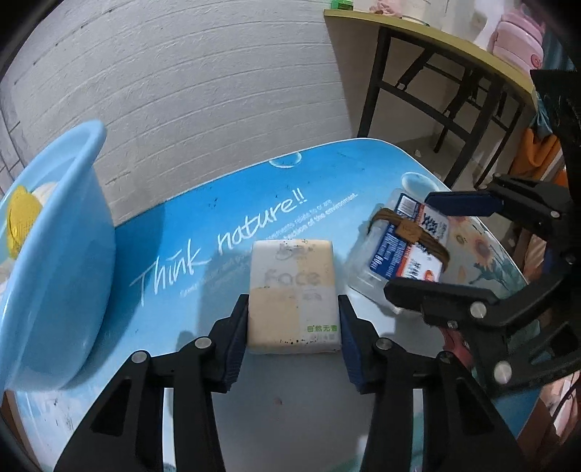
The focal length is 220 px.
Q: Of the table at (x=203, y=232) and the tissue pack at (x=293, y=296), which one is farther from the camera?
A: the table
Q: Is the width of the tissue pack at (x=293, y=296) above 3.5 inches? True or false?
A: false
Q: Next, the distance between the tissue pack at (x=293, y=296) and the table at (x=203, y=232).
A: 8.7 centimeters
